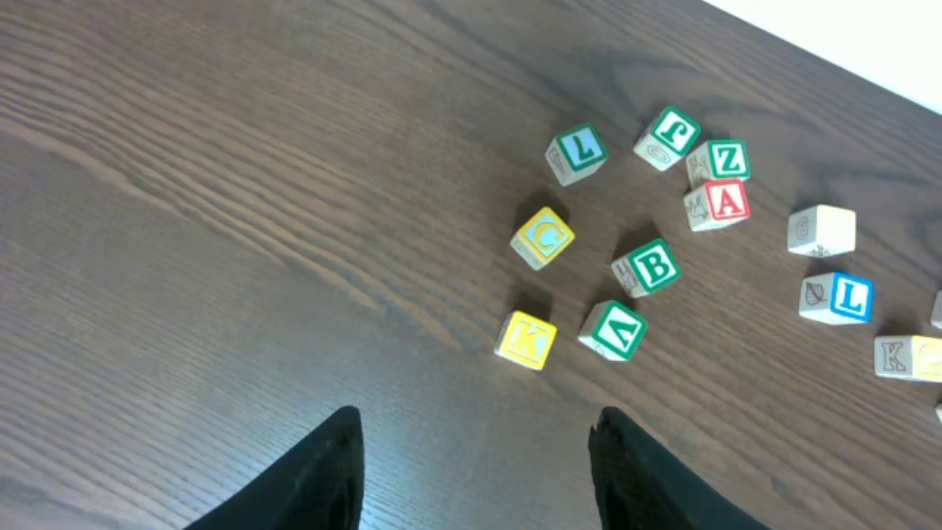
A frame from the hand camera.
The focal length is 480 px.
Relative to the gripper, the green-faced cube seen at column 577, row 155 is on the right.
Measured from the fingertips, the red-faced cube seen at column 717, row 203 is 30.9 cm away.
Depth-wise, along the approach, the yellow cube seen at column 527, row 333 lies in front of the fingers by 18.8 cm.
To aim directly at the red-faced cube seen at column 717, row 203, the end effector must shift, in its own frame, down.
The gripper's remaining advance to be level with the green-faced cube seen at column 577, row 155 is 26.3 cm.
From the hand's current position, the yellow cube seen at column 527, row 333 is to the right.
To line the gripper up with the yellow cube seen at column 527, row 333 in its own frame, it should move 3.4 cm to the right and 10.3 cm down.
